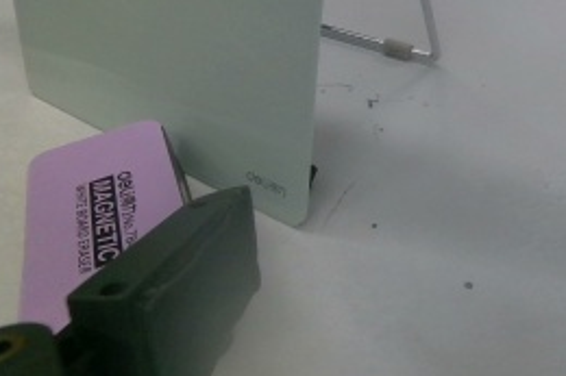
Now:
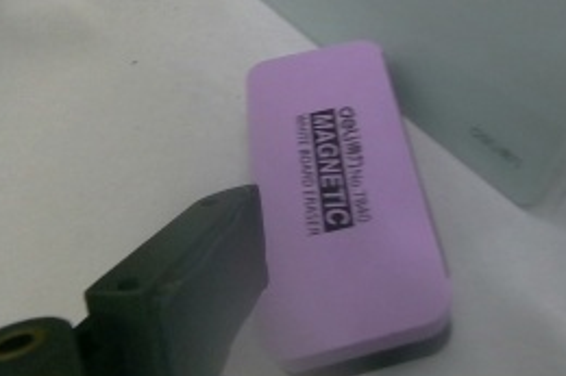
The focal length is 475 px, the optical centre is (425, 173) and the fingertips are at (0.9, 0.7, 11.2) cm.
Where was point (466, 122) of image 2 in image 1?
[242, 170]
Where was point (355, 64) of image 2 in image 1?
[135, 138]
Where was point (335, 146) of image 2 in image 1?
[111, 202]
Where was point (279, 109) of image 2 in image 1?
[59, 184]
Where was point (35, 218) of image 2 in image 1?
out of view
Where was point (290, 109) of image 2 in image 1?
[70, 182]
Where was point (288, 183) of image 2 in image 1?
[64, 238]
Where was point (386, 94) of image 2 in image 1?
[163, 156]
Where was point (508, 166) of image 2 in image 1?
[278, 197]
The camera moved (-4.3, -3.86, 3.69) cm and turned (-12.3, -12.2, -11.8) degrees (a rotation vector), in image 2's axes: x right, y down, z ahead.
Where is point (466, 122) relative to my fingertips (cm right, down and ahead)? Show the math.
Same point in image 1: (242, 170)
Lens distortion: small
Without the rotation = (242, 170) rotated by (12.3, 12.2, 11.8) degrees = (361, 43)
Disparity in x = 361 − 466 = -105 px
Pixels from centre = 361 − 425 = -64 px
Depth = (focal length × move right − pixels from centre × move ahead) ÷ disparity = (475 × (-4.3) − (-64) × 3.69) ÷ (-105) = (-2042.5 − (-236.16)) ÷ (-105) = -1806.34 ÷ (-105) = 17.2 cm
Right of the camera = (x − centre x) × depth ÷ focal length = (466 − 425) × 17.2 ÷ 475 = 1.5 cm
Down from the camera = (y − centre y) × depth ÷ focal length = (122 − 173) × 17.2 ÷ 475 = -1.8 cm
Offset = (right, down, depth) − fingertips = (1.5, -1.8, 17.2) − (0.9, 0.7, 11.2) = (0.6, -2.5, 6.0) cm
Between the fingers? no
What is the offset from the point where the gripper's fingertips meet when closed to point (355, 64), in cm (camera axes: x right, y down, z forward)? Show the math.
Same point in image 1: (135, 138)
Lens distortion: small
Without the rotation = (135, 138) rotated by (12.3, 12.2, 11.8) degrees = (271, -6)
Disparity in x = 271 − 355 = -84 px
Pixels from centre = 271 − 425 = -154 px
Depth = (focal length × move right − pixels from centre × move ahead) ÷ disparity = (475 × (-4.3) − (-154) × 3.69) ÷ (-84) = (-2042.5 − (-568.26)) ÷ (-84) = -1474.24 ÷ (-84) = 17.6 cm
Right of the camera = (x − centre x) × depth ÷ focal length = (355 − 425) × 17.6 ÷ 475 = -2.6 cm
Down from the camera = (y − centre y) × depth ÷ focal length = (64 − 173) × 17.6 ÷ 475 = -4.0 cm
Offset = (right, down, depth) − fingertips = (-2.6, -4.0, 17.6) − (0.9, 0.7, 11.2) = (-3.5, -4.7, 6.4) cm
Between the fingers? no
